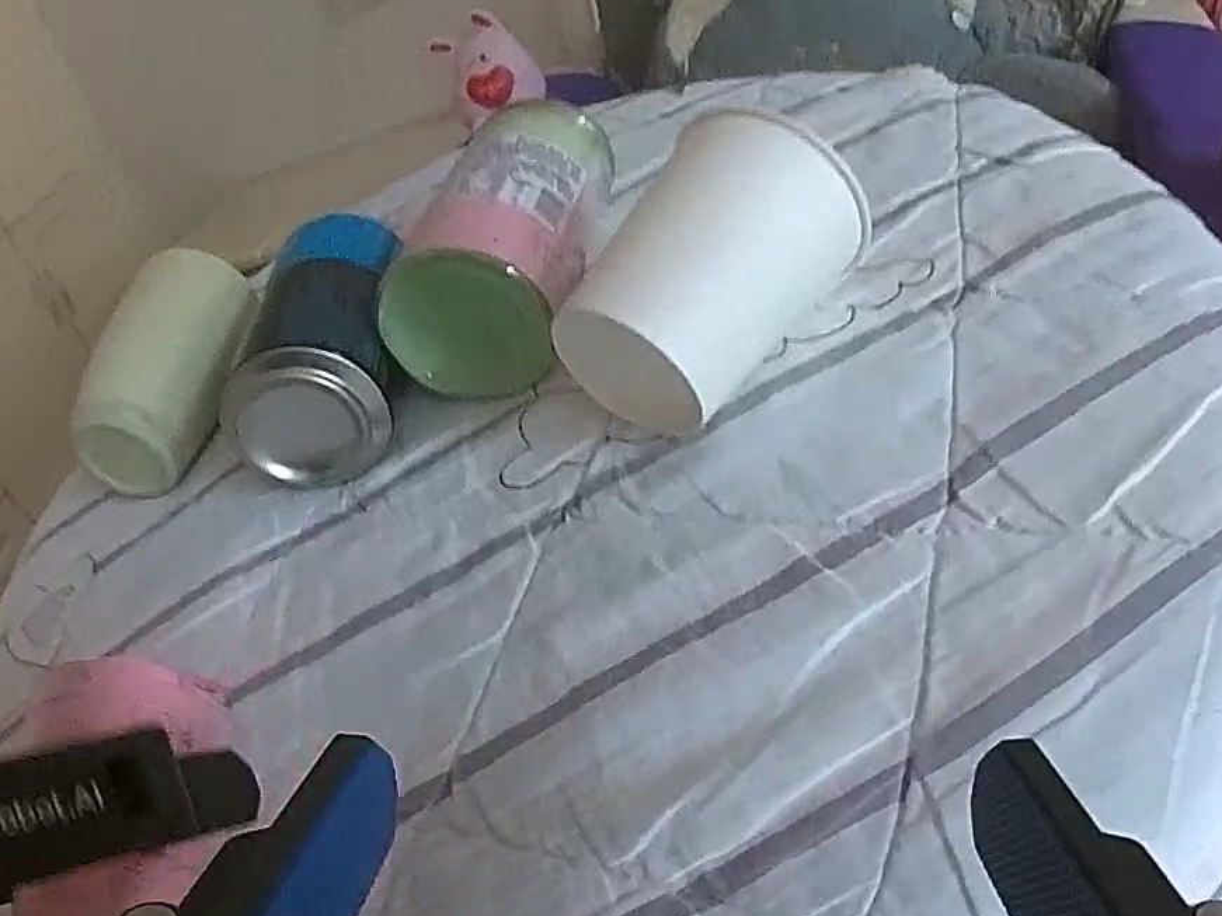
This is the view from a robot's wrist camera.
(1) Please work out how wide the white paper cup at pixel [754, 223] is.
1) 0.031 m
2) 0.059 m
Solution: 2)
